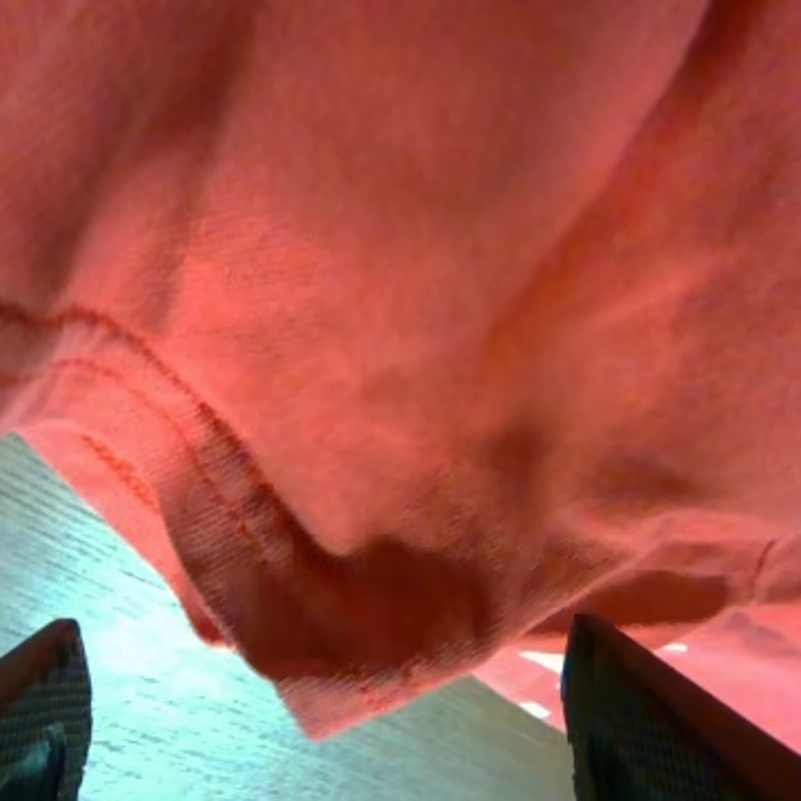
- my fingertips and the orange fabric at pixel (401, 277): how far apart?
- Around 52 millimeters to the orange fabric at pixel (401, 277).
